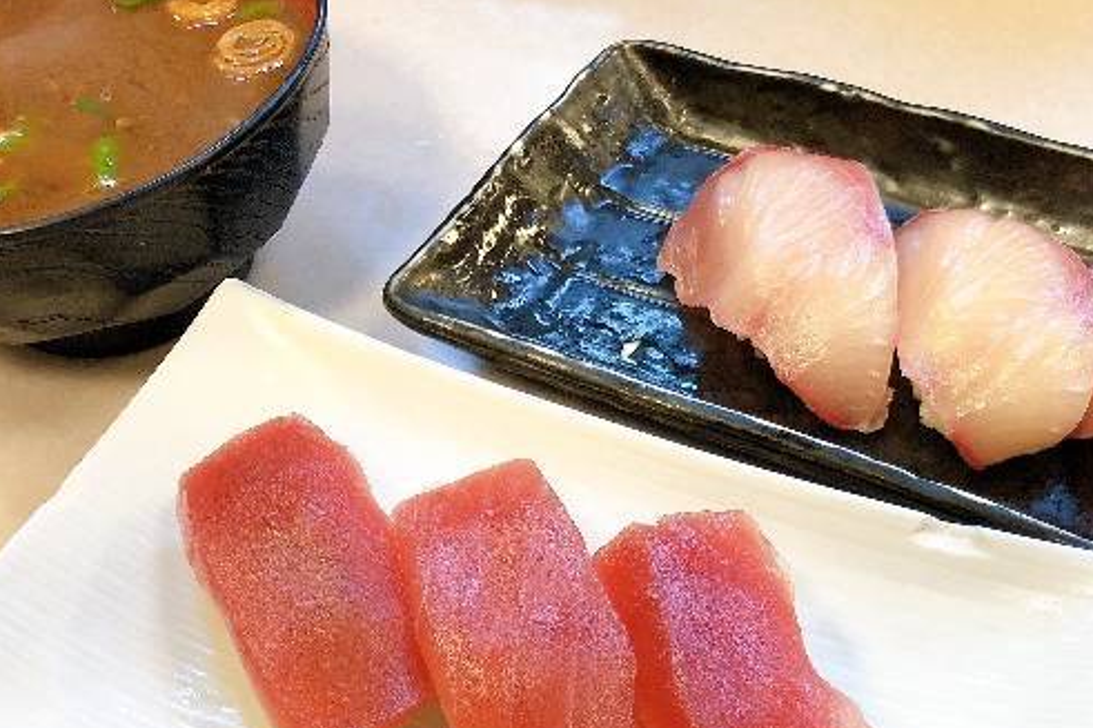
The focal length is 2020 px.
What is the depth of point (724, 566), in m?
0.360
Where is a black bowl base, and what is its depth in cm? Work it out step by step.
Location: (132, 330)
Opposite edges: (34, 350), (250, 270)
Span in pixels = sqrt((250 - 34)**2 + (350 - 270)**2) = 230 px
True span ~ 5.2 cm
Distance from the camera = focal length * true span / span in pixels = 2020 * 5.2 / 230 = 45.7 cm
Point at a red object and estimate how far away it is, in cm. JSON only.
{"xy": [751, 717], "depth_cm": 34.2}
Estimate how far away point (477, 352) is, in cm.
43.9
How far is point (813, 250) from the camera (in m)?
0.439
